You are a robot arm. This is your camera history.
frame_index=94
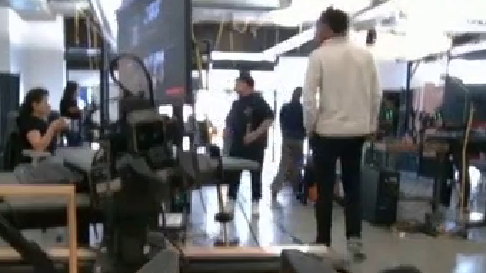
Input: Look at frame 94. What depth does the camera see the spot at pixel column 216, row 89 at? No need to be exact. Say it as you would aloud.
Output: Five hundred fifty-nine centimetres.
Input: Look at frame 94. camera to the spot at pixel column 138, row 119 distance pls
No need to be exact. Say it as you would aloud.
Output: Sixty centimetres.
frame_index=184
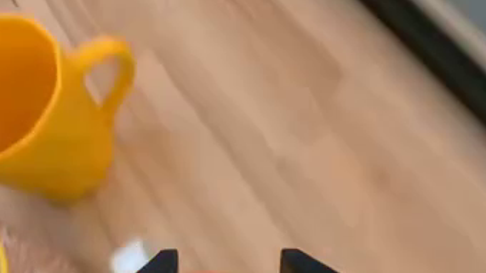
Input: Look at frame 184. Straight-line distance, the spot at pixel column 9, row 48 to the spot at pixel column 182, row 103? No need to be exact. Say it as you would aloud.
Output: Twelve centimetres.
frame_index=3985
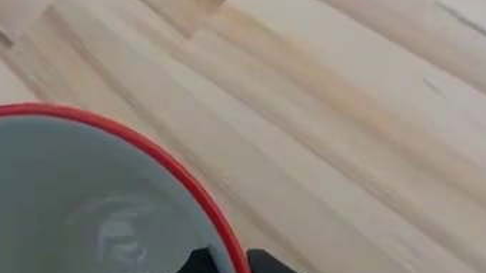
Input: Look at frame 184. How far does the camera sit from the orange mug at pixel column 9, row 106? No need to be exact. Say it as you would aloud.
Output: Twenty-nine centimetres.
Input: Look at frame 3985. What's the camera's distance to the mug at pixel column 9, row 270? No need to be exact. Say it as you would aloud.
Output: Twelve centimetres.
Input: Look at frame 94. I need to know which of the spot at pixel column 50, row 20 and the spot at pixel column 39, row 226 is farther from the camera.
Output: The spot at pixel column 50, row 20.
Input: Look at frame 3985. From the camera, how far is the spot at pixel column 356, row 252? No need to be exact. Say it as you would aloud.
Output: Seventeen centimetres.
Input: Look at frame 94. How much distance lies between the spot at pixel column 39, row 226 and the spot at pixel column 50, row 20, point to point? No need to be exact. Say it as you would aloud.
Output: Four hundred sixty-seven centimetres.
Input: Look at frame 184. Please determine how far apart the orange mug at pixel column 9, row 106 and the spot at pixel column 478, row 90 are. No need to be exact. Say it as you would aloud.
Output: Twenty-nine centimetres.
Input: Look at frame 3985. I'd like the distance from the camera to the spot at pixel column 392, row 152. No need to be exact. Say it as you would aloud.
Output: Nineteen centimetres.
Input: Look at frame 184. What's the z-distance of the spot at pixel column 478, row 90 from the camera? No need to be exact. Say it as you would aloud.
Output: Thirty centimetres.
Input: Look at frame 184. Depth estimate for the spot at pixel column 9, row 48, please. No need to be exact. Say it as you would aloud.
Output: Twenty-six centimetres.
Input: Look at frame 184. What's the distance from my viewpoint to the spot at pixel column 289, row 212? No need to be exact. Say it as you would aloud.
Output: Twenty-eight centimetres.
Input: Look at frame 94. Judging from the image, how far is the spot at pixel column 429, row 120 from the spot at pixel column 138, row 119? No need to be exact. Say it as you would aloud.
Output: Five hundred fifty-five centimetres.
